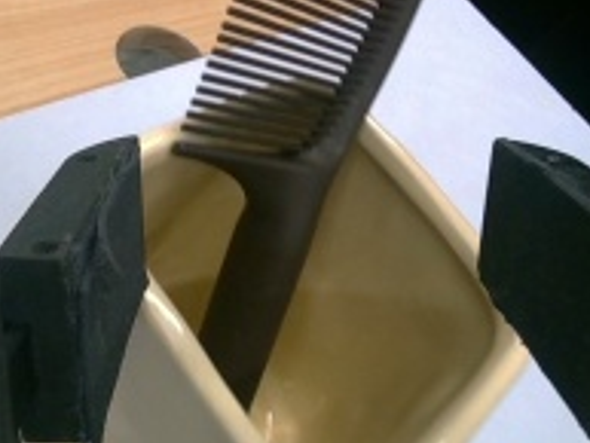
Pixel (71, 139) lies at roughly 0.255 m from the camera.
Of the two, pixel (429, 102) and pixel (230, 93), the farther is pixel (429, 102).
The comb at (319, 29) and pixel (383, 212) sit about 0.050 m from each other.
